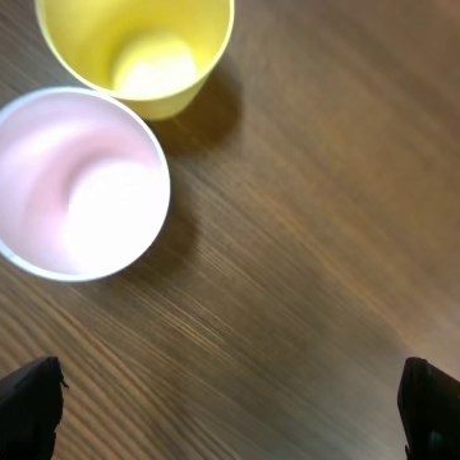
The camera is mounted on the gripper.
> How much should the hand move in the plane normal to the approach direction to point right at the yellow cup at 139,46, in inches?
You'd move 2.2 inches left and 2.5 inches up.
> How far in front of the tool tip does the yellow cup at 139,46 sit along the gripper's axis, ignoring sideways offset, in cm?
Around 19.9 centimetres forward.
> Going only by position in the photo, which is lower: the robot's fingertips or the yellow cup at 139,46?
In the photo, the robot's fingertips appear lower than the yellow cup at 139,46.
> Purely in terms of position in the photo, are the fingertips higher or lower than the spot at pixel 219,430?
In the photo, the fingertips appear higher than the spot at pixel 219,430.
